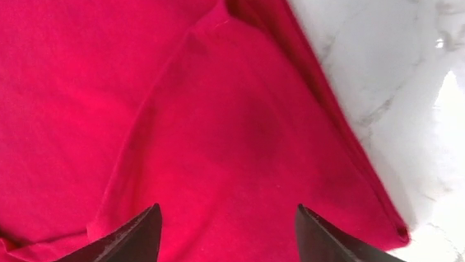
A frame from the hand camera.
the red cloth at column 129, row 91 L/R of the gripper: Left
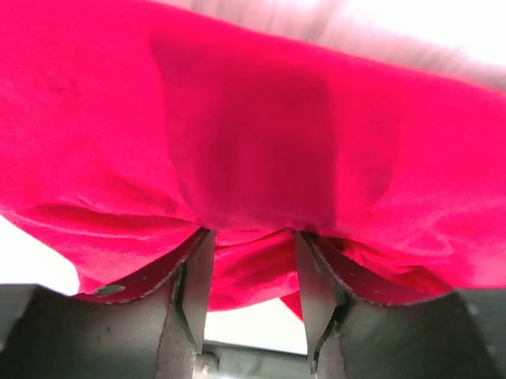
the red cloth at column 156, row 121 L/R of the gripper: Left
